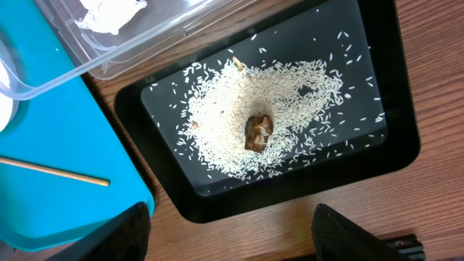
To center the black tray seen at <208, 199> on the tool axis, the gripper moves 31 millimetres left and 150 millimetres down.
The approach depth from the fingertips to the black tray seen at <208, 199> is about 183 millimetres.
